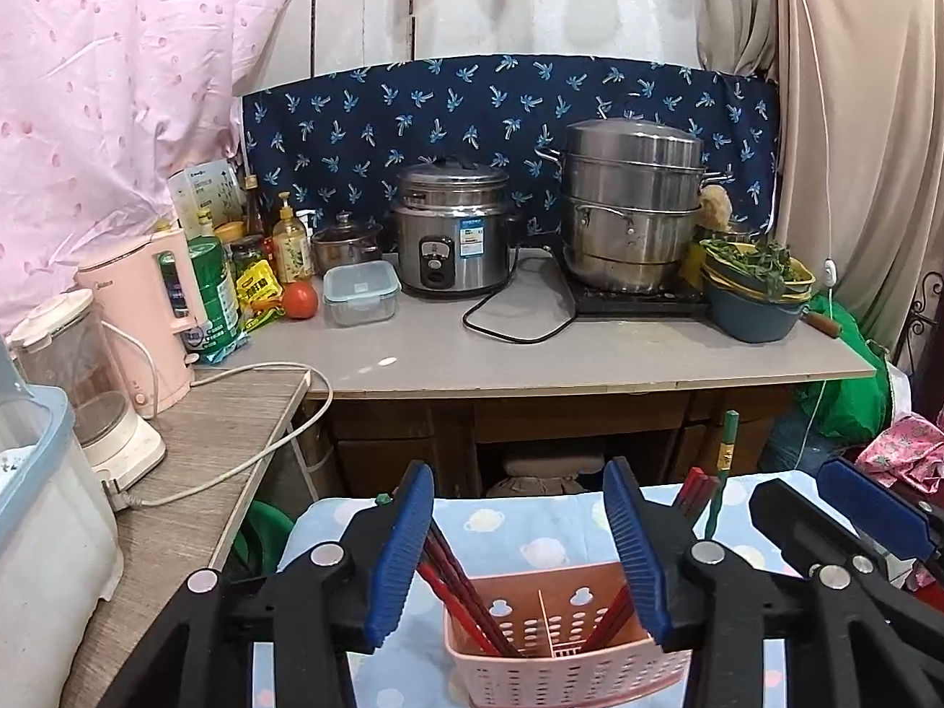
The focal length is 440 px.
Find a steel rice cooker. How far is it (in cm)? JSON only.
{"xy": [450, 234], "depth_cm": 82.3}
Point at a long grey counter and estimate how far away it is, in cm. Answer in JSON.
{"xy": [587, 354], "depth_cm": 73.1}
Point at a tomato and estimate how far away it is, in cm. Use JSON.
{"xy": [300, 299], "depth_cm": 80.3}
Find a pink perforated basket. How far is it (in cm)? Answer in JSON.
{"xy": [565, 670], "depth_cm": 22.0}
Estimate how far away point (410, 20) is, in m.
0.908
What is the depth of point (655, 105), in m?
0.967
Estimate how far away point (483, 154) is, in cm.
101.9
